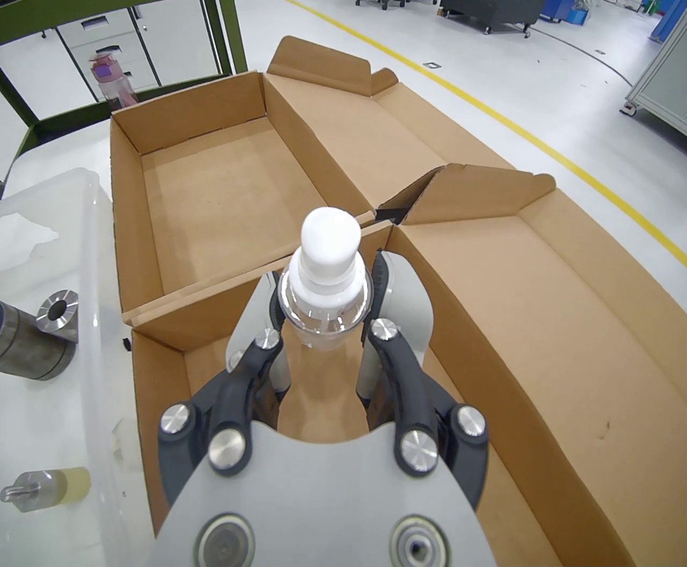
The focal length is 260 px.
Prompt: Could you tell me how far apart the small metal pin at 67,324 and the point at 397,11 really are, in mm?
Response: Approximately 4065 mm.

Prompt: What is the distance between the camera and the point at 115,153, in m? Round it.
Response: 0.29 m from the camera.

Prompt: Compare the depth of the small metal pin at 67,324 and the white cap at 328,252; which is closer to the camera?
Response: It looks like the white cap is nearer.

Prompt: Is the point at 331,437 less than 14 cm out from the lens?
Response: no

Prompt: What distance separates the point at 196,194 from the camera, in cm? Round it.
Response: Looks like 33 cm.

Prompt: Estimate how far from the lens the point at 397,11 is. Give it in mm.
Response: Maybe 2738 mm.

